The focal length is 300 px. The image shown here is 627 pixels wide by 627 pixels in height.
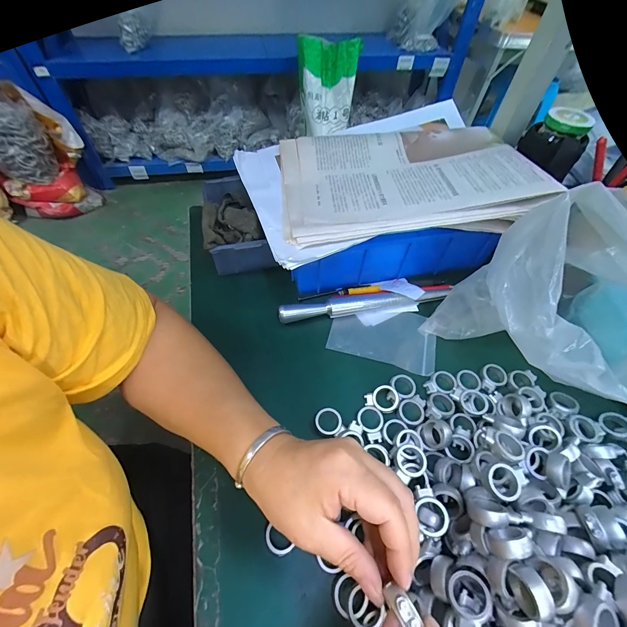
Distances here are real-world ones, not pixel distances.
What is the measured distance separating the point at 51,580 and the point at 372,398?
0.256 meters

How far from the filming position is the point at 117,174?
226.9cm

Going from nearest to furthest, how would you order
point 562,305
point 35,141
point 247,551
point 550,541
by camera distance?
point 550,541, point 247,551, point 562,305, point 35,141

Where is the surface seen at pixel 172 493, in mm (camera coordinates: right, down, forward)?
(-179, 230, 389)

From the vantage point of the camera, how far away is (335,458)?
18.7 cm

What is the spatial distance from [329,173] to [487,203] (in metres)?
0.181

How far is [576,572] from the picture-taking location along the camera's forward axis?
19.6 cm

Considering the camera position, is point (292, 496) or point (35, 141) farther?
point (35, 141)

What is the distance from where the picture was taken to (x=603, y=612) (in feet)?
0.581

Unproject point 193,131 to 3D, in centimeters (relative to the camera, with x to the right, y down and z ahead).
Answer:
(-90.8, -137.9, 231.0)

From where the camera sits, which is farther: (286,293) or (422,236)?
(286,293)

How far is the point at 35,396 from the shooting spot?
168mm

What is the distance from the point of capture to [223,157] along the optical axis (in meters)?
2.109

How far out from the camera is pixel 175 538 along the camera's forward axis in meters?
0.368

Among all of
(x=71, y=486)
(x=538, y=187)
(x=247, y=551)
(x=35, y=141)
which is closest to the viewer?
(x=71, y=486)

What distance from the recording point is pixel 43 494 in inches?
6.26

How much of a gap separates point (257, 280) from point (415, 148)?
265 millimetres

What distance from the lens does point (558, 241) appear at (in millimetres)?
233

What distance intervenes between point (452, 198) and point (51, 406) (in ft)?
1.236

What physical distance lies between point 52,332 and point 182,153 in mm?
2723

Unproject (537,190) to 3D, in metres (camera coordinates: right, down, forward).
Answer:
(0.221, -0.121, 0.300)

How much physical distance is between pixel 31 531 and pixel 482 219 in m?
0.407

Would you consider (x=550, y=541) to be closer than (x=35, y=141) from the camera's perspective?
Yes
